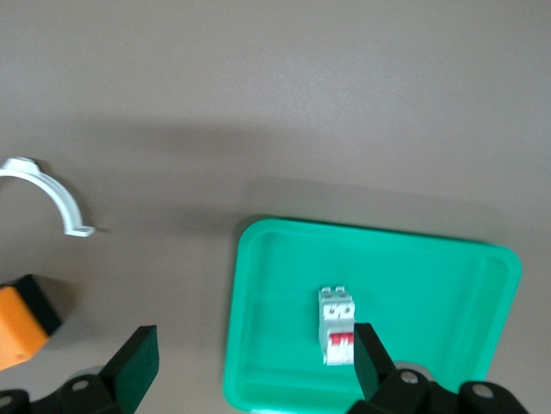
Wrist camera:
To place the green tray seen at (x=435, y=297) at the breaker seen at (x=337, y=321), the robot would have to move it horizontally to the left in the image.
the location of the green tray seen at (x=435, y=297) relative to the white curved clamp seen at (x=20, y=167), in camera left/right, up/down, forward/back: 48 cm to the right, 16 cm down and 7 cm forward
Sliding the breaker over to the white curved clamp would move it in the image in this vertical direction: up.
